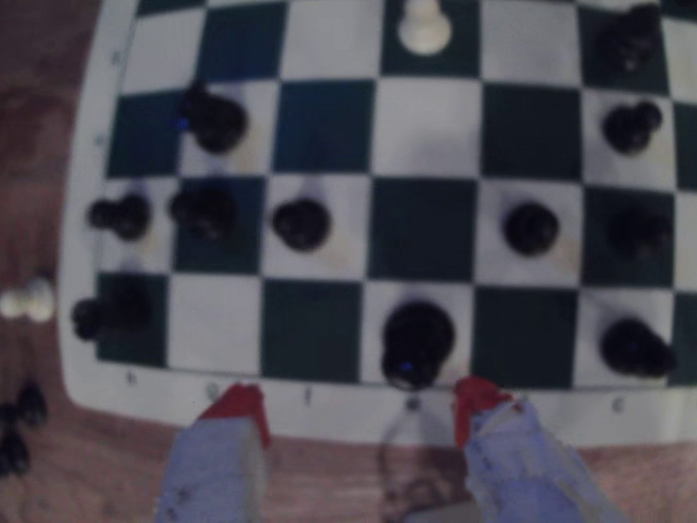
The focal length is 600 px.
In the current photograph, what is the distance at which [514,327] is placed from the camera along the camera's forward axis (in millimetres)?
198

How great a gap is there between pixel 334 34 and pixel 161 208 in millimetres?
92

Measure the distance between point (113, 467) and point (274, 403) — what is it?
0.087 metres

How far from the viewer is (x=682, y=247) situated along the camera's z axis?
0.615 ft

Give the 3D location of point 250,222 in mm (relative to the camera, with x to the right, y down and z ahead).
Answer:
(-36, -14, 213)

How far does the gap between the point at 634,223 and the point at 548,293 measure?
39 mm

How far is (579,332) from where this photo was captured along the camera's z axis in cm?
19.4

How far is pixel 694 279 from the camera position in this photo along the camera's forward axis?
18.7 cm

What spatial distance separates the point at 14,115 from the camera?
0.765 feet

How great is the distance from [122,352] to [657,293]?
0.675ft

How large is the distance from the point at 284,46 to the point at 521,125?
0.299 ft

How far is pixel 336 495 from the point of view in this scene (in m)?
0.209

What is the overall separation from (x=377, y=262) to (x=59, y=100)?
163mm

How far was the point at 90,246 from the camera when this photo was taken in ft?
0.739

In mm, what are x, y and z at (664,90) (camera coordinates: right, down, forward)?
(116, -65, 187)

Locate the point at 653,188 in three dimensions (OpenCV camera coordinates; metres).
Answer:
(0.108, -0.027, 0.189)

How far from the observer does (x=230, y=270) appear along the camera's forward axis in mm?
214

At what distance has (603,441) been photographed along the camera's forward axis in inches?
7.61
